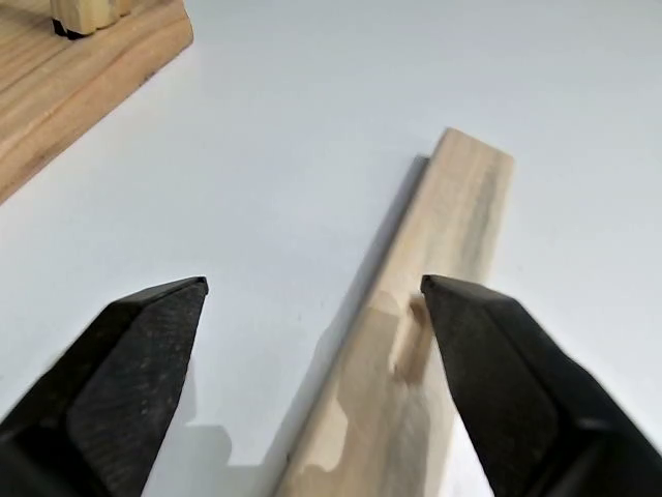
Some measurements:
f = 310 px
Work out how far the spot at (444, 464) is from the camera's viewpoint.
9.3 cm
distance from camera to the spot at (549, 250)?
15.4 cm
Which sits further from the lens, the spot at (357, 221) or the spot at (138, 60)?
the spot at (138, 60)
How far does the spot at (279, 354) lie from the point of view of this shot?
11.7 cm
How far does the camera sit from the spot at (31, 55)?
16.1 cm
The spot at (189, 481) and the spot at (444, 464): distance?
7.6 cm
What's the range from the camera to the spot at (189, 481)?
9.4 cm
